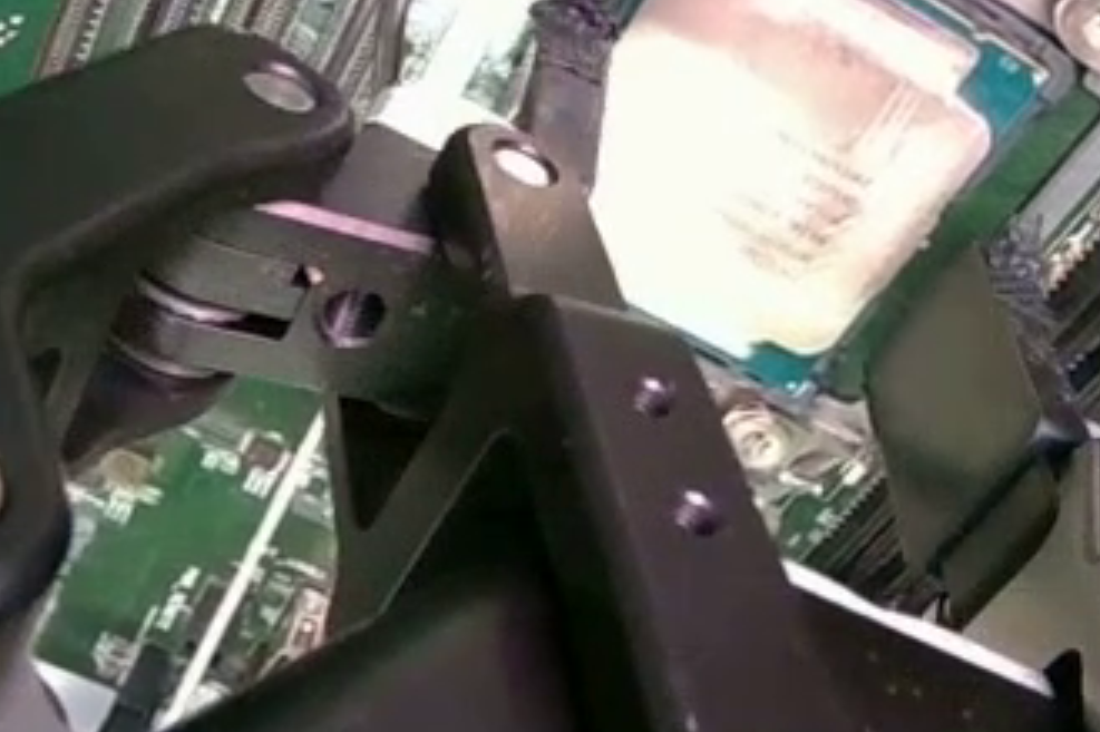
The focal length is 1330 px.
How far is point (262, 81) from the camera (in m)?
0.103
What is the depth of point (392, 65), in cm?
15.5
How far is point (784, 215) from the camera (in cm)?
15.6
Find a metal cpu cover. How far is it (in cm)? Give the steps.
Pixel: (807, 95)
Opposite edges: (624, 32), (935, 228)
Apparent size = sqrt((935 - 624)^2 + (228 - 32)^2) = 368 px
Real size: about 4.3 cm
Distance from the camera = focal length * real size / apparent size = 1330 * 4.3 / 368 = 15.5 cm
